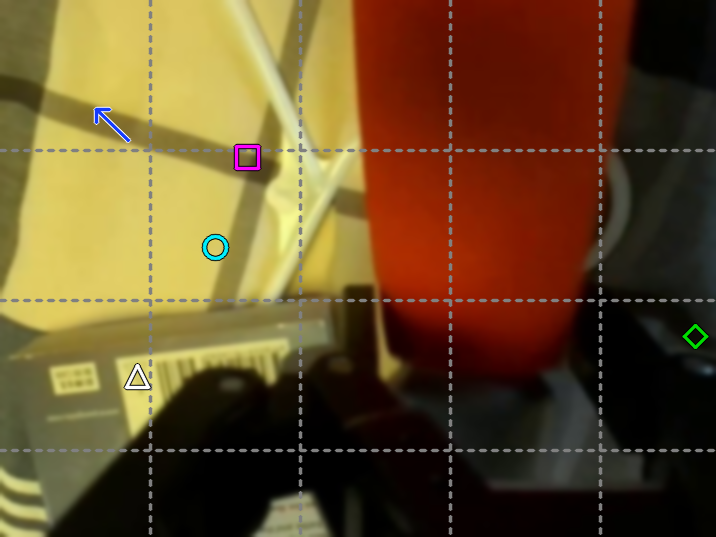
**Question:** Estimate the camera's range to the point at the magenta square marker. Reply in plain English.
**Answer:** That's 246 mm.

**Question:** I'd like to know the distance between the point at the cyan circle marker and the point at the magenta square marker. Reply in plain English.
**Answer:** Approximately 35 mm.

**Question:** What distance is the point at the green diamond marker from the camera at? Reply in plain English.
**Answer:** It's about 260 mm away.

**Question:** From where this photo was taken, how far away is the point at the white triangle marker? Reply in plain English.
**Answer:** Its depth is about 242 mm.

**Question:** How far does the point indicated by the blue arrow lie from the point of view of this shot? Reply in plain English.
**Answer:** 242 mm, roughly.

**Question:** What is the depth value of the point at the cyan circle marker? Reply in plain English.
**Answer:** Estimated at 253 mm.

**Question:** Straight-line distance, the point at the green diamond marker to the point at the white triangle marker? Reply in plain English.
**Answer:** Approximately 201 mm.

